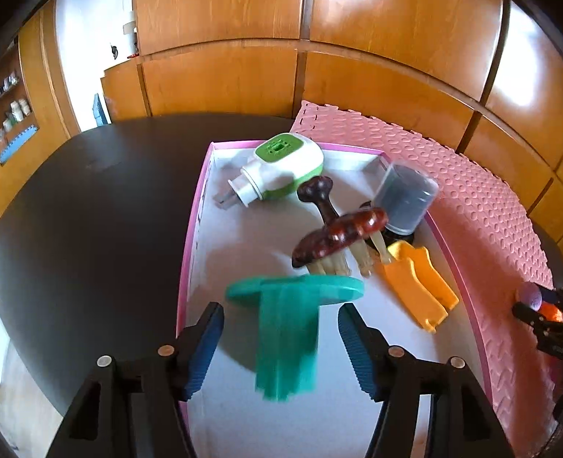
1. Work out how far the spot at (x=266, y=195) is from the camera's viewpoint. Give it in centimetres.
Approx. 17.6 centimetres.
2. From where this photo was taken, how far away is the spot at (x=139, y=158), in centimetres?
Approx. 30.9 centimetres.
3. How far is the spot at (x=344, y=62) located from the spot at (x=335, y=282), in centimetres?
Approx. 41.0 centimetres.
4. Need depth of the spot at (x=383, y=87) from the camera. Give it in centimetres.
Approx. 33.7 centimetres.
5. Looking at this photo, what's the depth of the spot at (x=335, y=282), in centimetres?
Approx. 10.8 centimetres.
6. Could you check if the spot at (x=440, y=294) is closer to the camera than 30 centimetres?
Yes.
